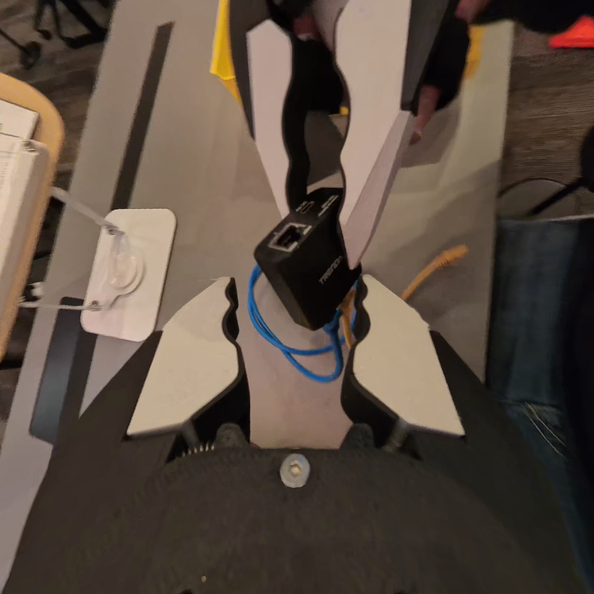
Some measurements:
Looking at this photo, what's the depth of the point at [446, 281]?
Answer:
28.6 cm.
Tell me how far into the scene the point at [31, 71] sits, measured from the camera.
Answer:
203.8 cm.
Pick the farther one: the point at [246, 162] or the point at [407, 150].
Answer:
The point at [246, 162].
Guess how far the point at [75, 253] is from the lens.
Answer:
48.7 cm.
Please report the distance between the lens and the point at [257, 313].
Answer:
34.6 cm.
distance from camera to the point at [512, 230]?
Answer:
31.2 cm.
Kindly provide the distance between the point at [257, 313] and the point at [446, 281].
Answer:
23.8 cm.
